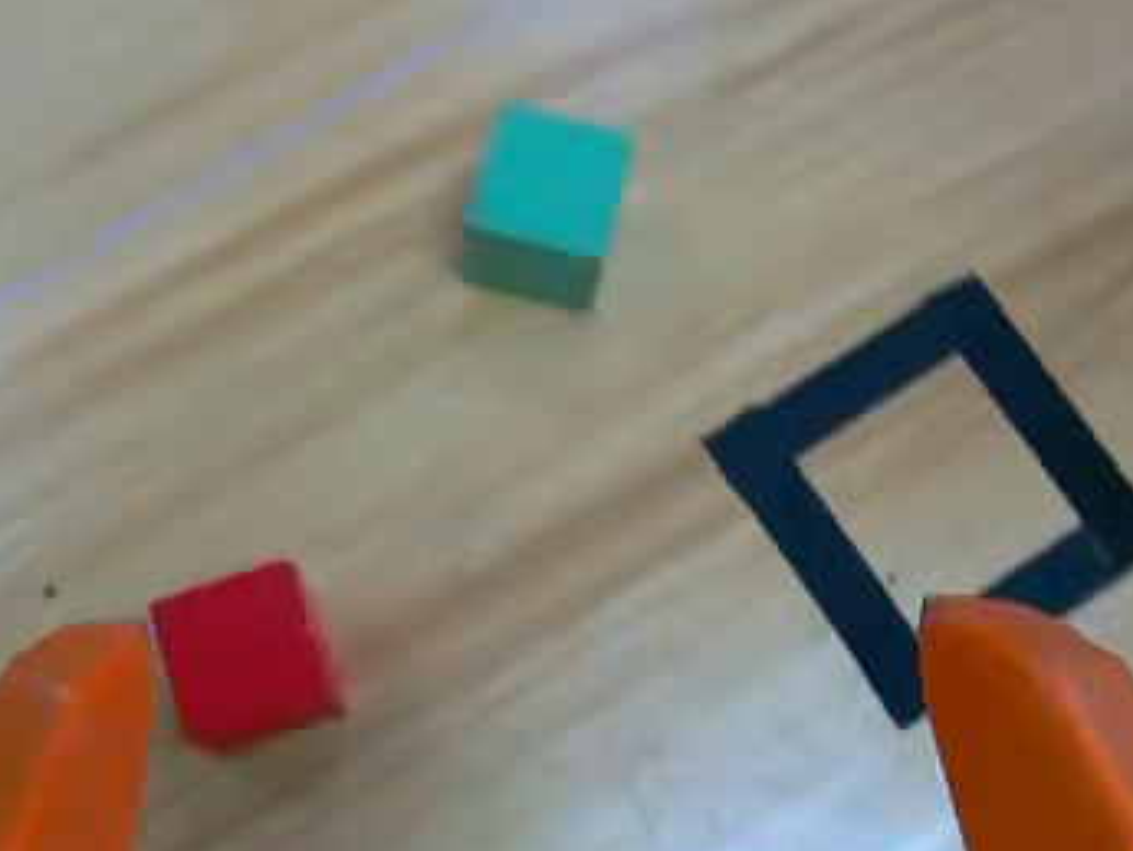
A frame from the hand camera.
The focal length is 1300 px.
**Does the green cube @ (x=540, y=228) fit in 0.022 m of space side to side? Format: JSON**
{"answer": false}

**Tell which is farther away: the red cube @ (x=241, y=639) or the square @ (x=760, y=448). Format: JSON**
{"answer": "square"}

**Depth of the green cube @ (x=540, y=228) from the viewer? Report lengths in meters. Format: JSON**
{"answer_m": 0.359}

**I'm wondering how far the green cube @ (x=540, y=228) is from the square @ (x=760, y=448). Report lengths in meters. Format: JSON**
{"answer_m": 0.094}

